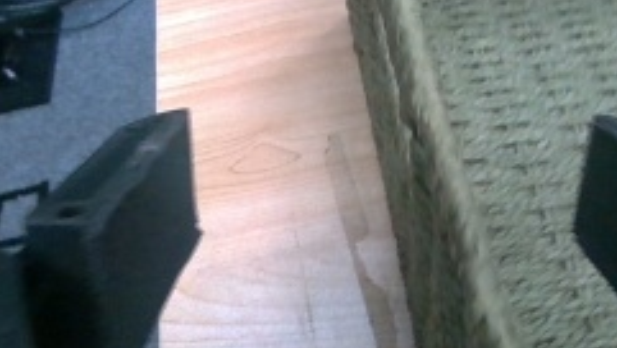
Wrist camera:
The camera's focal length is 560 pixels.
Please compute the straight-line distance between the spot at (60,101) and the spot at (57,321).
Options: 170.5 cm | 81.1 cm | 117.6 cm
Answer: 117.6 cm
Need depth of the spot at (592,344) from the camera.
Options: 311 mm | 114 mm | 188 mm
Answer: 188 mm
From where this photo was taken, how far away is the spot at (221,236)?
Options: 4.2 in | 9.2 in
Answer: 9.2 in
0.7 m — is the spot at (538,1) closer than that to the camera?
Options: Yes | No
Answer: Yes
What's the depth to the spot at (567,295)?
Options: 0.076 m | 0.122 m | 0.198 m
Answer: 0.198 m
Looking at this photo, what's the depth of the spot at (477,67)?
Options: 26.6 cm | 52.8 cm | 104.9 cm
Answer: 26.6 cm
